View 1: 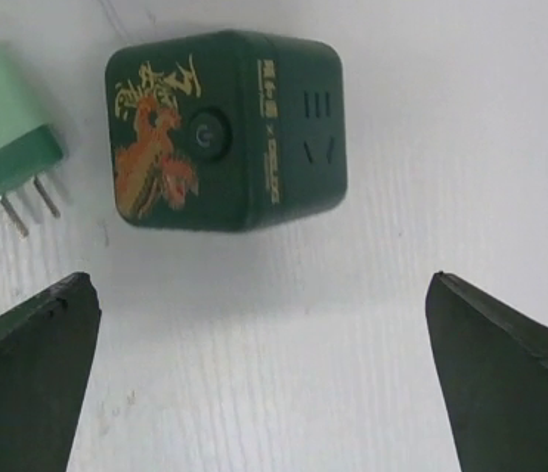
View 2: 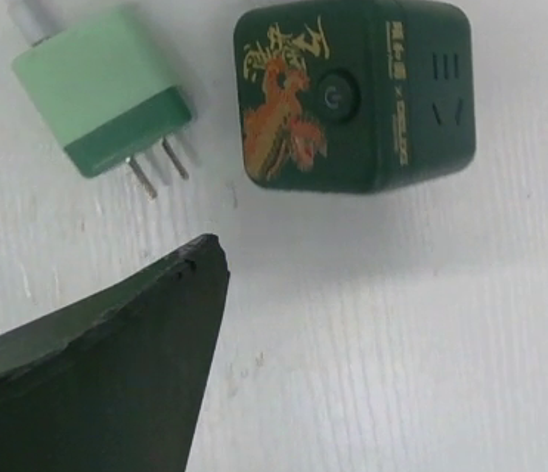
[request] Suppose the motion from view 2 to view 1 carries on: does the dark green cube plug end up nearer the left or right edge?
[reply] left
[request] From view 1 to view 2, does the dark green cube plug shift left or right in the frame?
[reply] right
